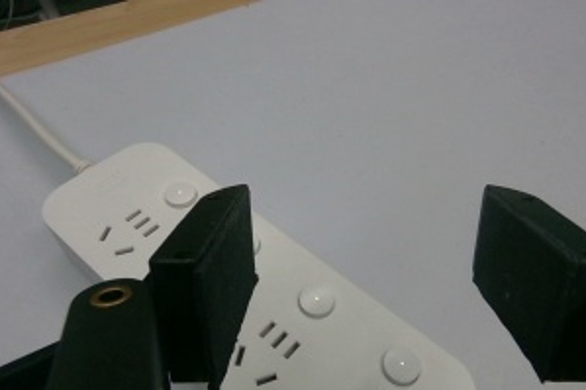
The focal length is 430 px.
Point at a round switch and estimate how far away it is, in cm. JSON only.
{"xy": [400, 361], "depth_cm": 15.9}
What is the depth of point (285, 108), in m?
0.30
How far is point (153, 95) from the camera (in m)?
0.30
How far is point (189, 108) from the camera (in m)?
0.29
